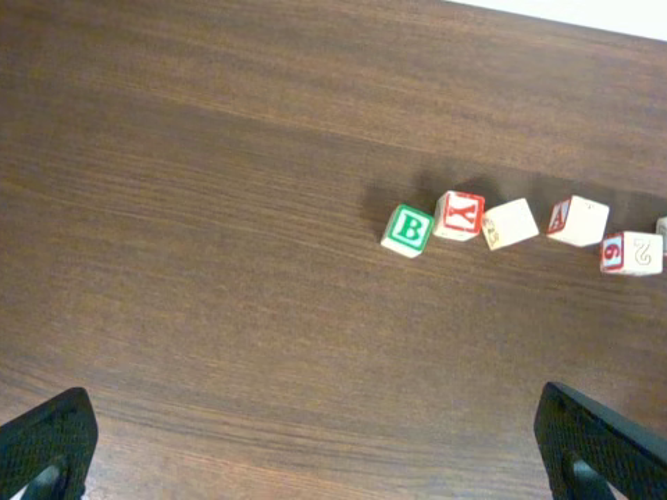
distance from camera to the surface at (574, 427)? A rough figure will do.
The surface at (574, 427) sits 0.08 meters from the camera.
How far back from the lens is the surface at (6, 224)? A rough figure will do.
The depth at the surface at (6, 224) is 0.37 meters.
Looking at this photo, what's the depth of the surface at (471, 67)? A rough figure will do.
The surface at (471, 67) sits 0.41 meters from the camera.
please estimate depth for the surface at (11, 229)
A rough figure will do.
The range from the camera to the surface at (11, 229) is 0.37 meters.
